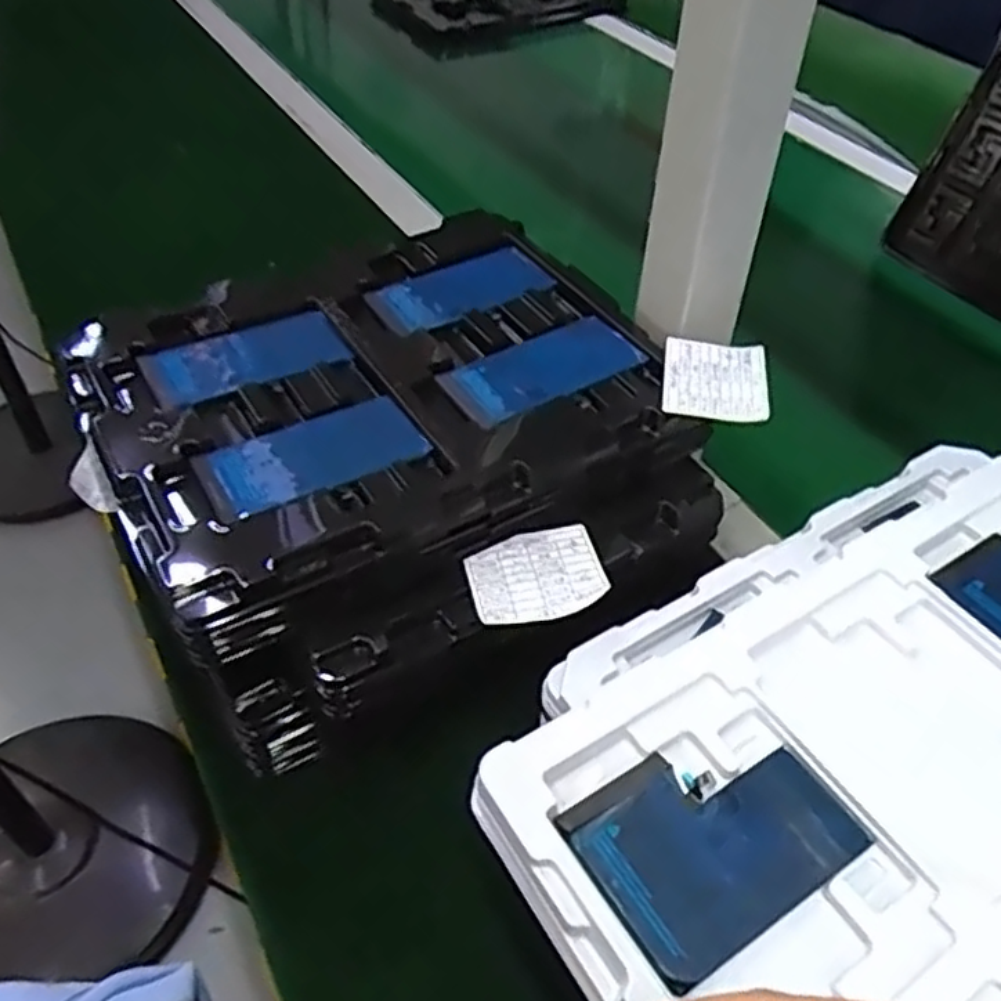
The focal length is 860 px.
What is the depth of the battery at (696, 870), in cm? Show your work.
Endpoints: (614, 913), (807, 769)
Physical span ≈ 8.6 cm
Apparent span = √((807 − 614)² + (913 − 769)²) = 241 px
Depth = focal length × physical span / apparent span = 860 × 8.6 / 241 = 30.7 cm
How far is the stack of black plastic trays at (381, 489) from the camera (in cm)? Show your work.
Endpoints: (162, 615), (654, 347)
Physical span ≈ 29.6 cm
Apparent span = √((654 − 162)² + (615 − 347)²) = 560 px
Depth = focal length × physical span / apparent span = 860 × 29.6 / 560 = 45.5 cm
